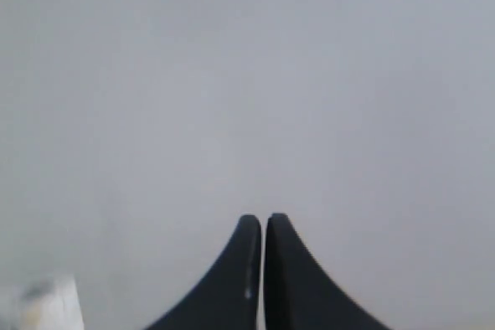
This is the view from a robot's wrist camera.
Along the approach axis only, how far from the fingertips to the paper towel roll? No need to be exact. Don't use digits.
One hundred eighty-one millimetres
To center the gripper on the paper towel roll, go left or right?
Left
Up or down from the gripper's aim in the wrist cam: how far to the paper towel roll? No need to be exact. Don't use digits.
Two hundred millimetres down
